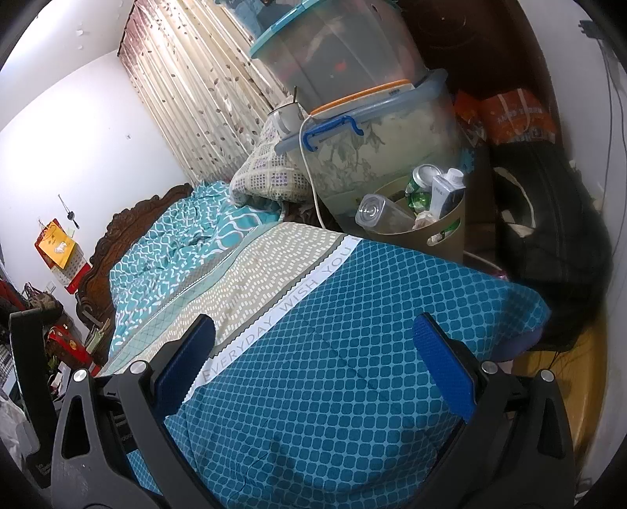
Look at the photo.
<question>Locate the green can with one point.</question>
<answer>column 421, row 184</answer>
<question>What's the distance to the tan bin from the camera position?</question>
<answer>352 millimetres.</answer>
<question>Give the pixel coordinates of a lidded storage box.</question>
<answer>column 392, row 145</answer>
